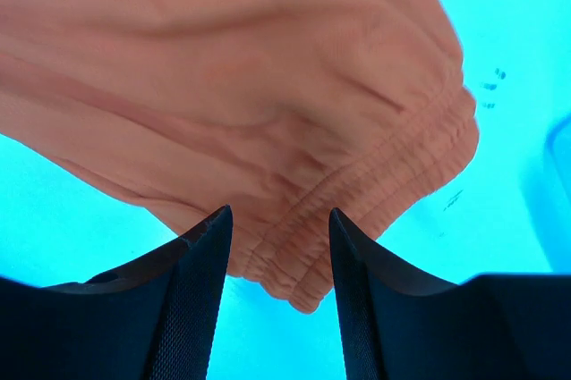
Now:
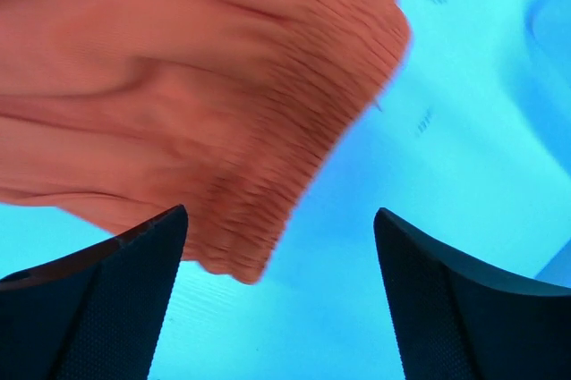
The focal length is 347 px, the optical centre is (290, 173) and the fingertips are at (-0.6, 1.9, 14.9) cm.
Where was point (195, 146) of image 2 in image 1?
[287, 184]
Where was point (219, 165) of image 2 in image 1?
[303, 205]
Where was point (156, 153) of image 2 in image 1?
[247, 181]
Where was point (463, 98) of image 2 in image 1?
[488, 188]
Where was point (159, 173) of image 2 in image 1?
[245, 198]
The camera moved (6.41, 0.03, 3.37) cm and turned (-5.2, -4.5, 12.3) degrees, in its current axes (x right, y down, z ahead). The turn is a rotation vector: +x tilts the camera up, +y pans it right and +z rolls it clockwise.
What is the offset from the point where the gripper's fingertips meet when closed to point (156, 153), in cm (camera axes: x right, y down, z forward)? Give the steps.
In image 1: (247, 181)
Lens distortion: small
Corrected for the turn = (247, 181) rotated by (5.2, 4.5, -12.3) degrees = (274, 156)
Parallax in x = 274 - 156 = 118 px
Pixels from centre = 274 - 290 = -16 px
Depth = (focal length * move right - pixels from centre * move ahead) / parallax = (347 * 6.41 - (-16) * 3.37) / 118 = (2224.27 - (-53.92)) / 118 = 2278.19 / 118 = 19.3 cm
Right of the camera = (x - centre x) * depth / focal length = (156 - 290) * 19.3 / 347 = -7.5 cm
Down from the camera = (y - centre y) * depth / focal length = (153 - 173) * 19.3 / 347 = -1.1 cm
From the fingertips = (right, down, depth) - fingertips = (-7.5, -1.1, 19.3) - (-0.6, 1.9, 14.9) = (-6.9, -3.0, 4.4) cm
Is that point where the fingertips would close? no
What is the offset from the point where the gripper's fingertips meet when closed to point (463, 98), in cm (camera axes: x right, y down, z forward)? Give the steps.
In image 1: (488, 188)
Lens distortion: small
Corrected for the turn = (488, 188) rotated by (5.2, 4.5, -12.3) degrees = (522, 109)
Parallax in x = 522 - 463 = 59 px
Pixels from centre = 522 - 290 = 232 px
Depth = (focal length * move right - pixels from centre * move ahead) / parallax = (347 * 6.41 - 232 * 3.37) / 59 = (2224.27 - 781.84) / 59 = 1442.43 / 59 = 24.4 cm
Right of the camera ≈ 12.4 cm
Down from the camera ≈ -5.4 cm
From the fingertips = (right, down, depth) - fingertips = (12.4, -5.4, 24.4) - (-0.6, 1.9, 14.9) = (13.0, -7.3, 9.5) cm
Is that point where the fingertips would close? no
